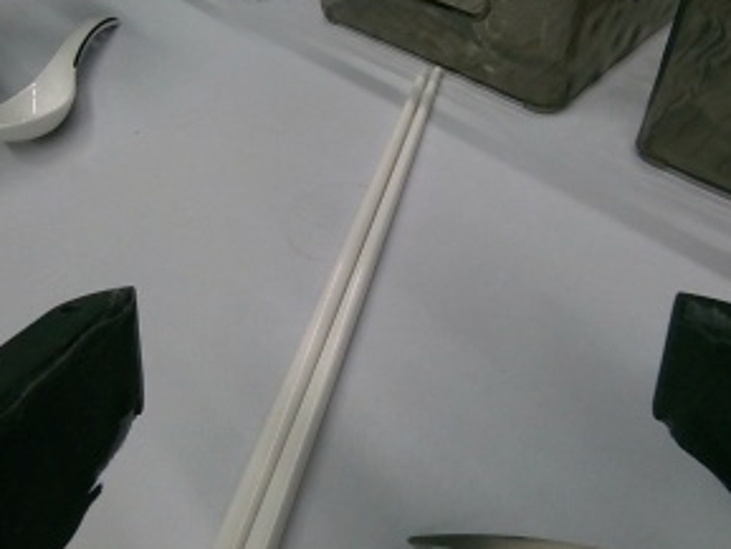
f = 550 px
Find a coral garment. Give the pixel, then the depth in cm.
I'd need a view that shows the coral garment, and this one doesn't.
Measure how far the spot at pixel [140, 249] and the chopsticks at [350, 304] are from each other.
Around 9.1 cm, point to point.
